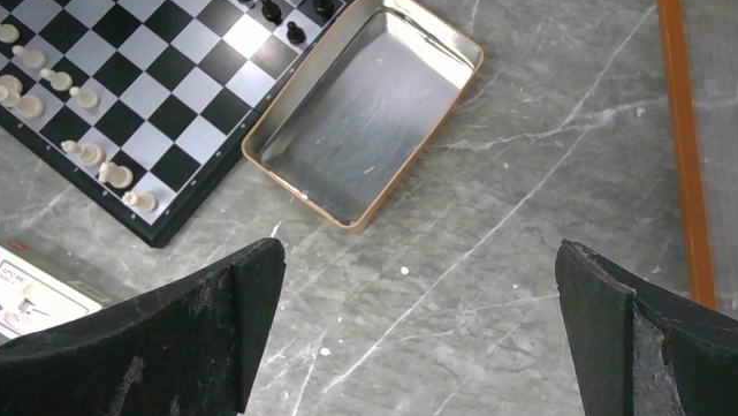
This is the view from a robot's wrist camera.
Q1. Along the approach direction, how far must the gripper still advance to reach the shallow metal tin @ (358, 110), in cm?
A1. I'd say 26.3 centimeters.

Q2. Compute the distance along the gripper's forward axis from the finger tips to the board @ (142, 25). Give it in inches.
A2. Around 12.2 inches forward.

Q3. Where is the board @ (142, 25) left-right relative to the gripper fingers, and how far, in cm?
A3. Roughly 25.7 centimeters to the left.

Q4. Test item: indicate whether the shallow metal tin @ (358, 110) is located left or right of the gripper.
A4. Looks like left.

